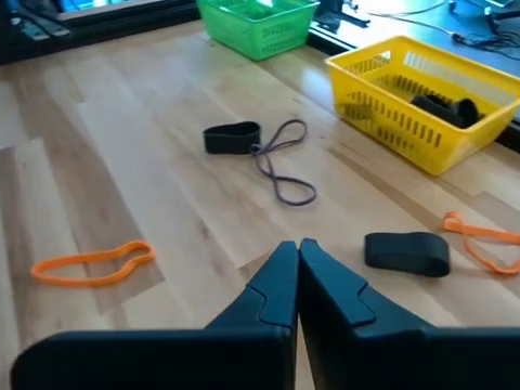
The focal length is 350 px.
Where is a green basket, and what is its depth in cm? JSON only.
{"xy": [261, 27], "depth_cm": 43.2}
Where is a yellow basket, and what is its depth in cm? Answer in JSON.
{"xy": [398, 69], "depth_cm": 38.9}
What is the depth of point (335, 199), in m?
0.28
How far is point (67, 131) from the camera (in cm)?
35.9
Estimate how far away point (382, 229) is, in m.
0.26
